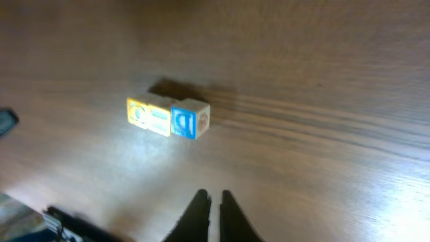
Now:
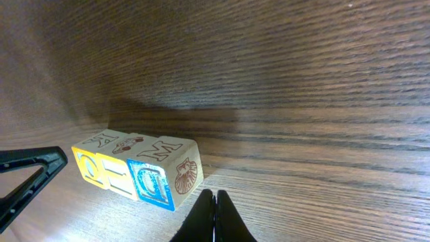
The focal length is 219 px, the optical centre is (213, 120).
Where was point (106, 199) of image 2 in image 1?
[126, 142]
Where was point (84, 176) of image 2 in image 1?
[131, 119]
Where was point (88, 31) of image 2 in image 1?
[154, 30]
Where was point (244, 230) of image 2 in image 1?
on the gripper
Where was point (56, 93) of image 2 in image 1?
[108, 60]
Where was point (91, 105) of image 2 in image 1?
[138, 74]
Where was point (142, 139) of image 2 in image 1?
[176, 102]
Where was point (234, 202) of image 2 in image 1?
[224, 145]
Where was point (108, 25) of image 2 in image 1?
[171, 32]
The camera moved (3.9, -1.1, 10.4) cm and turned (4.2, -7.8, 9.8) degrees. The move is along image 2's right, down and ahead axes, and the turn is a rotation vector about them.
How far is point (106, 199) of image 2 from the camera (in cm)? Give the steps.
Match in image 1: (126, 142)
Lens distortion: small
Without the rotation = (126, 142) rotated by (-4.2, 7.8, -9.8) degrees = (164, 169)
Disparity in x = 164 − 106 = 58 px
Pixels from centre = 164 − 213 = -49 px
Depth = (focal length × move right − pixels from centre × move ahead) ÷ disparity = (219 × 3.9 − (-49) × 10.4) ÷ 58 = (854.1 − (-509.6)) ÷ 58 = 1363.7 ÷ 58 = 23.5 cm
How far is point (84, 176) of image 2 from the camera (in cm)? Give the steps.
Match in image 1: (131, 119)
Lens distortion: small
Without the rotation = (131, 119) rotated by (-4.2, 7.8, -9.8) degrees = (165, 146)
Disparity in x = 165 − 84 = 81 px
Pixels from centre = 165 − 213 = -48 px
Depth = (focal length × move right − pixels from centre × move ahead) ÷ disparity = (219 × 3.9 − (-48) × 10.4) ÷ 81 = (854.1 − (-499.2)) ÷ 81 = 1353.3 ÷ 81 = 16.7 cm
